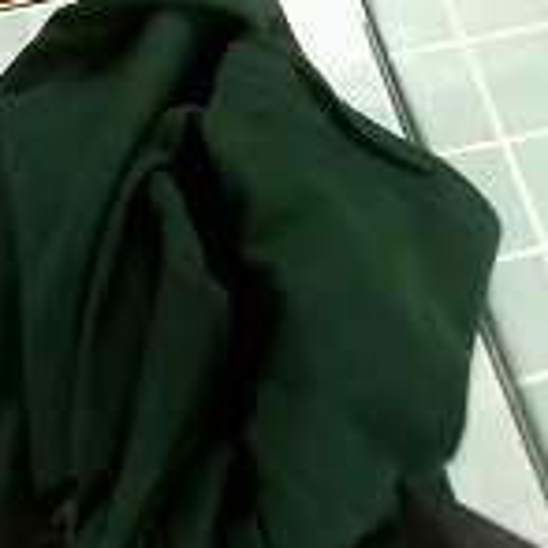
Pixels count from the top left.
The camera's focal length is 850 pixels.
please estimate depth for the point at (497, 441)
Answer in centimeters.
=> 33.3 centimeters
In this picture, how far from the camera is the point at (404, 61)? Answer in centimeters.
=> 38.4 centimeters
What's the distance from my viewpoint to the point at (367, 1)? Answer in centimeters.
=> 39.1 centimeters
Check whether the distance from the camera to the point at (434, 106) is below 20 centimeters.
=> no
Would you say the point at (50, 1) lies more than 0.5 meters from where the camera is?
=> no
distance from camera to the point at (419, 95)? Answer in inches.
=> 14.9 inches
